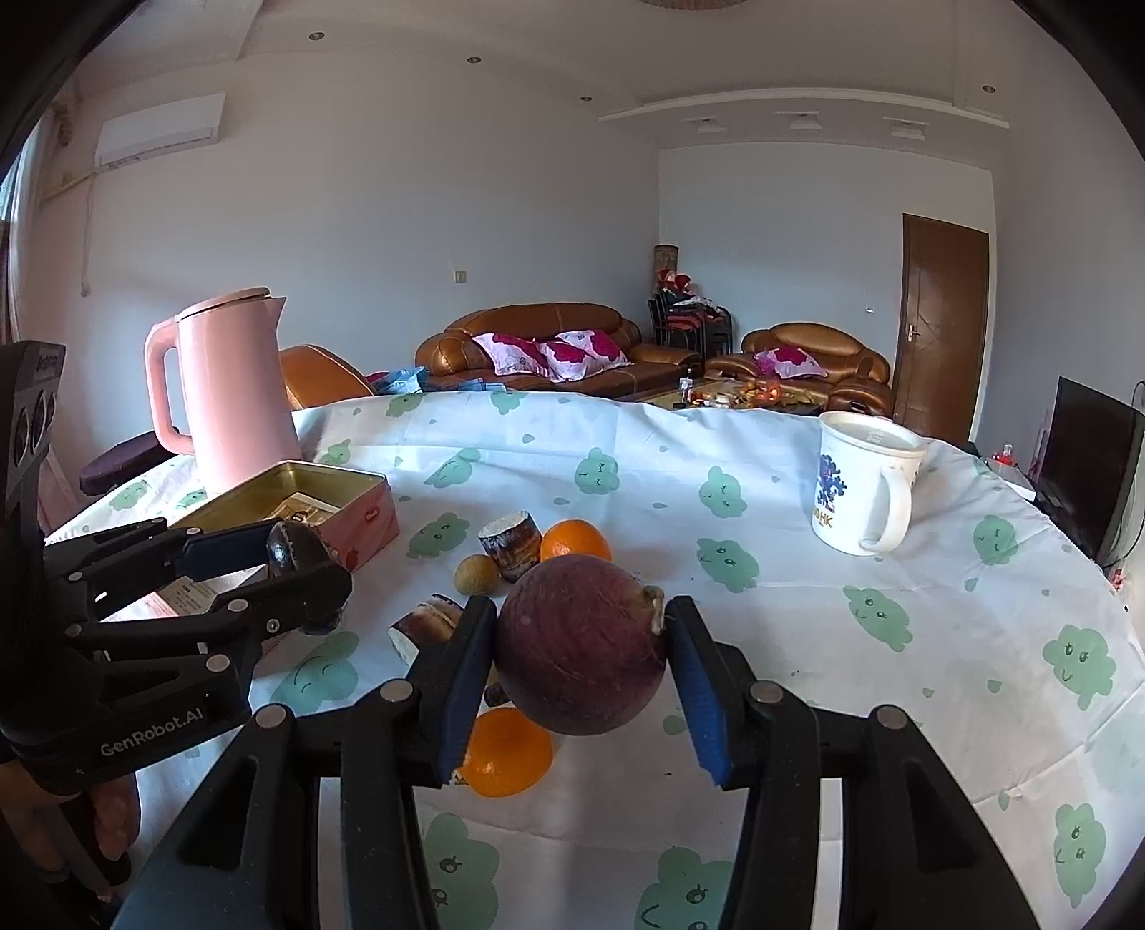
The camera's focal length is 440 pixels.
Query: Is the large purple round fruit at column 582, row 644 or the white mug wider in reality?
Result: the white mug
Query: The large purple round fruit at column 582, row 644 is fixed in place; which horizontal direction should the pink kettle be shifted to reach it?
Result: right
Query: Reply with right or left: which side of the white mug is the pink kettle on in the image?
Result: left
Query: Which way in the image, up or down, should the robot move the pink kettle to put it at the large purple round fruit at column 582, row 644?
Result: down
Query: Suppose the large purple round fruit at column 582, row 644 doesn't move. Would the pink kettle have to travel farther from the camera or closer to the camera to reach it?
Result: closer
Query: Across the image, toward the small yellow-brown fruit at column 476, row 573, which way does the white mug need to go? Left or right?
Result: left
